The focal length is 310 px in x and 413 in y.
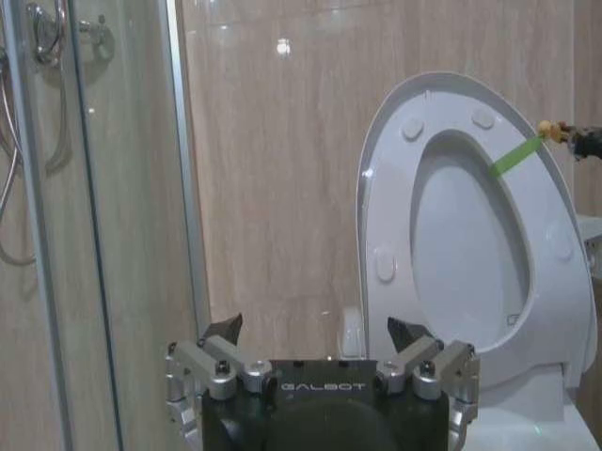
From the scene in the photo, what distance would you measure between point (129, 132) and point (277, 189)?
379 millimetres

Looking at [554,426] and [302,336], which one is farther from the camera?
[302,336]

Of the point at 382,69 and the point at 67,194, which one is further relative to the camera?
the point at 382,69

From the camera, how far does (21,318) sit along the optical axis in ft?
2.94

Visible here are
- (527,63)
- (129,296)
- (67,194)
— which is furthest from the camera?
(527,63)

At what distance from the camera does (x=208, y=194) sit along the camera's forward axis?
886mm

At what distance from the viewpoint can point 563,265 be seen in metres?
0.51

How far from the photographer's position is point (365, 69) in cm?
84.6

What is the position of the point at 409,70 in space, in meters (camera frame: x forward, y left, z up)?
(0.843, -0.295, 0.331)

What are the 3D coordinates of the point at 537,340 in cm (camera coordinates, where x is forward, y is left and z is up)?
(51.7, -40.1, -14.2)

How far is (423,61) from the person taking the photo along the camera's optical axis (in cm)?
84.1

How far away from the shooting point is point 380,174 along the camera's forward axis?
0.58m

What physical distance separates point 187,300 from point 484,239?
72.5 centimetres

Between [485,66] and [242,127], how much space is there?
2.270 ft

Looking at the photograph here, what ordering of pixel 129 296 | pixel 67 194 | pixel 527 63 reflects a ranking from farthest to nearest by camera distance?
pixel 527 63 > pixel 129 296 > pixel 67 194

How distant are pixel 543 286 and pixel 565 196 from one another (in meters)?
0.12

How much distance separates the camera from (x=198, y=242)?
2.861 feet

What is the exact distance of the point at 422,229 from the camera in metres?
0.60

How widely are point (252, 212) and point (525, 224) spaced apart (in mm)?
639

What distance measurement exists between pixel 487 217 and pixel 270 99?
58.7 cm

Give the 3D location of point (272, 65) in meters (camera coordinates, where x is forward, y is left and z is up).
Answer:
(0.855, 0.087, 0.347)

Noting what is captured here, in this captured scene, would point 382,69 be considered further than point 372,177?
Yes

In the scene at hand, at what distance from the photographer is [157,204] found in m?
0.73
